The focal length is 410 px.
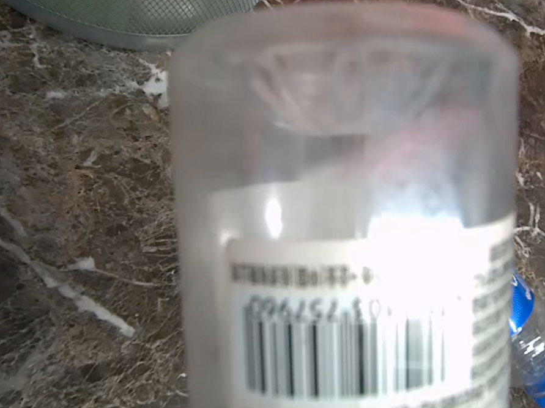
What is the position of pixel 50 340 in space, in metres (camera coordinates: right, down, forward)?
(-0.103, 0.061, 0.223)

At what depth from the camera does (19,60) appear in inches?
10.24

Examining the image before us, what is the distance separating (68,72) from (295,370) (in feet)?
0.853

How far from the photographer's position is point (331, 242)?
2.07 inches

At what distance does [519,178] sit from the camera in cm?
36.3

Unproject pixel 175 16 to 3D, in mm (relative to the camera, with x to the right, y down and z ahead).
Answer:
(-56, -108, 265)

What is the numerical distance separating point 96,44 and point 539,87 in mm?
437

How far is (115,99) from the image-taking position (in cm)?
26.9

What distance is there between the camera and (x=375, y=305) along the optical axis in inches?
2.04

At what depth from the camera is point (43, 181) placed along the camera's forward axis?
0.245m

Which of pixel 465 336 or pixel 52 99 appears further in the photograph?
pixel 52 99

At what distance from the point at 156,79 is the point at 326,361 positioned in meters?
0.259

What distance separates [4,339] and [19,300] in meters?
0.017

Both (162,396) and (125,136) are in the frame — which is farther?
(125,136)

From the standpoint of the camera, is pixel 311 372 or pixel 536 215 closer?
pixel 311 372

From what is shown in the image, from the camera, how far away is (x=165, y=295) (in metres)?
0.243

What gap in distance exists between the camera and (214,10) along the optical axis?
0.895 ft

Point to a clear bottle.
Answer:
(347, 281)
